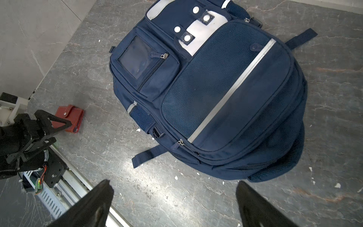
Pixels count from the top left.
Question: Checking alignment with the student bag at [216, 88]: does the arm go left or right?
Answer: right

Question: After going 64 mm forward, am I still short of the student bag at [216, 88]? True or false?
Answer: true

